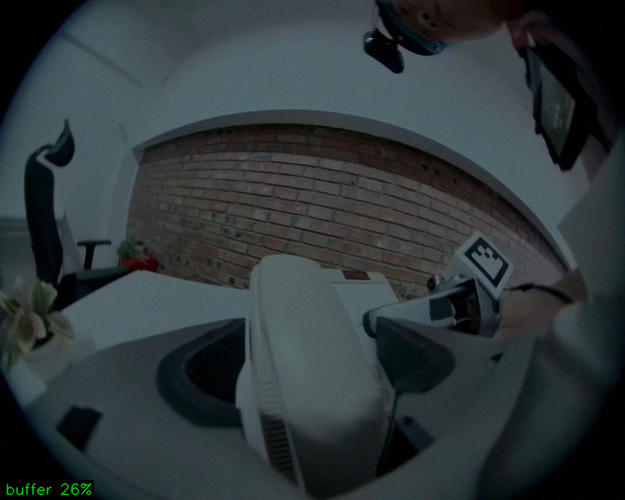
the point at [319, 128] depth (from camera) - 59 cm
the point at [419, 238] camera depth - 57 cm
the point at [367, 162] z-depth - 58 cm
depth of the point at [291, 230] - 63 cm
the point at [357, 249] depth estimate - 60 cm
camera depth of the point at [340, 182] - 60 cm
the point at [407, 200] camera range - 57 cm
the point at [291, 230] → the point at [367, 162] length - 45 cm
